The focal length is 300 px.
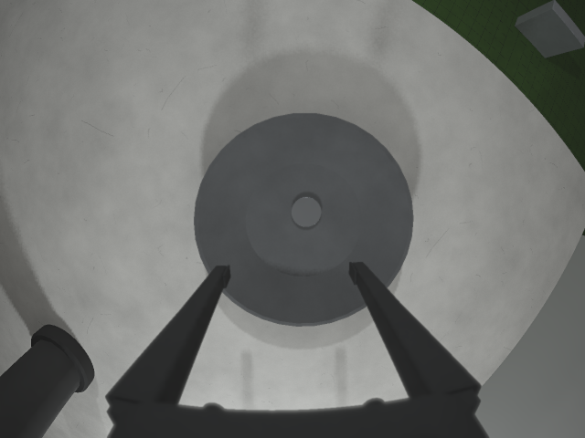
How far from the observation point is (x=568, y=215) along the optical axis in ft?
0.736

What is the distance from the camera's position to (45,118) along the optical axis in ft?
0.647

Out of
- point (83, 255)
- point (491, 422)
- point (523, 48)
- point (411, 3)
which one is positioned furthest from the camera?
point (523, 48)

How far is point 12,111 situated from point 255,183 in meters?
0.276

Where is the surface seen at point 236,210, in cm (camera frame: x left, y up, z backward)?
(4.1, 0.6, -21.2)

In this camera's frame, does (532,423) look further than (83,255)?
Yes

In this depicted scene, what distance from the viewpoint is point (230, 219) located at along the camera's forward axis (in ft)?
0.694

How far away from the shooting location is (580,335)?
0.973ft

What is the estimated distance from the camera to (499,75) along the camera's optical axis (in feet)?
0.639

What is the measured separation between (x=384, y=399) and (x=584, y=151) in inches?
70.74

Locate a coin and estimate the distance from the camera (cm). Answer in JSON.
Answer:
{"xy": [306, 212], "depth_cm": 21.4}

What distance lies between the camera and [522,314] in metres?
0.249

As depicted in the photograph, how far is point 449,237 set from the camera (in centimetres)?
22.7

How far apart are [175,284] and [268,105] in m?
0.163

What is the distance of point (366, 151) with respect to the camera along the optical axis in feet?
0.632

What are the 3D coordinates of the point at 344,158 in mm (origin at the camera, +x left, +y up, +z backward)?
(-36, 42, -202)

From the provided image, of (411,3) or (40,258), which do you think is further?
(40,258)

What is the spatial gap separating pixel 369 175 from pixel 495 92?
0.478ft

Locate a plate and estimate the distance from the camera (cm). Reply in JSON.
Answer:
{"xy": [286, 251], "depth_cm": 22.3}
